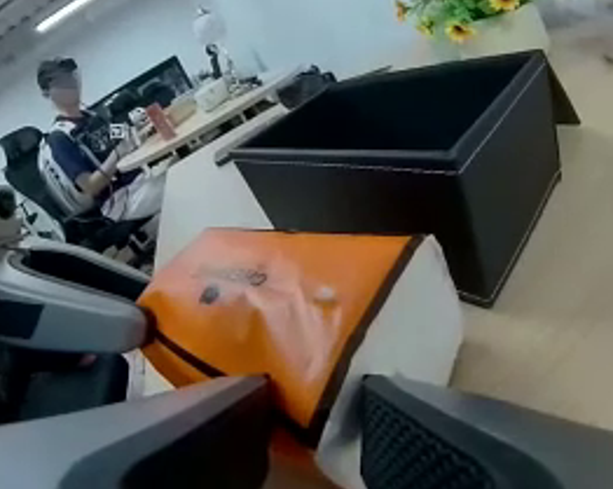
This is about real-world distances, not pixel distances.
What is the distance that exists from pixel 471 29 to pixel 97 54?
16.819 feet

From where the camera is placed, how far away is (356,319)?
0.349ft

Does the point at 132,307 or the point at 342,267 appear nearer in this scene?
the point at 342,267

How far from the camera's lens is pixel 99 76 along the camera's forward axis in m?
4.018

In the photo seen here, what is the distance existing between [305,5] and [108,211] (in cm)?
166.3

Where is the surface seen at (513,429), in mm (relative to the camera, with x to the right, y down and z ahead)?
(44, 41, 65)

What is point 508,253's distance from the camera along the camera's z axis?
174 millimetres

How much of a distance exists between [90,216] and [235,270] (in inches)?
76.73

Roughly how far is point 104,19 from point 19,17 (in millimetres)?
1134

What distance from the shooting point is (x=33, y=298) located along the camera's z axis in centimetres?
14.6

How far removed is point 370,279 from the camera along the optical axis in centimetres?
11.3

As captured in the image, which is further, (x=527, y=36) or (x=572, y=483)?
(x=527, y=36)

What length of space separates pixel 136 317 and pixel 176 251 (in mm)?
273

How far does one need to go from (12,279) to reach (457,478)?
7.79 inches

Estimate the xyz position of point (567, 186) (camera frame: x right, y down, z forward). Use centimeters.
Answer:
(18.0, -3.7, 20.5)

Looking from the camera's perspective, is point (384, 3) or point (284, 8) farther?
point (284, 8)

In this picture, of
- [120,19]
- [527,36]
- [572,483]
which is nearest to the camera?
[572,483]

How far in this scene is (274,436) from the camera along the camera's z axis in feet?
0.358

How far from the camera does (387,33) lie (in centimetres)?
139.6

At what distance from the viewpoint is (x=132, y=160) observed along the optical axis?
4.603 ft

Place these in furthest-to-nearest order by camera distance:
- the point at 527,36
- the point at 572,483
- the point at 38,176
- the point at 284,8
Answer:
the point at 284,8
the point at 38,176
the point at 527,36
the point at 572,483

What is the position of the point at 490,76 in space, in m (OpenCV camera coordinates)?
(0.117, -0.106, 0.192)

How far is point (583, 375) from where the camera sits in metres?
0.123
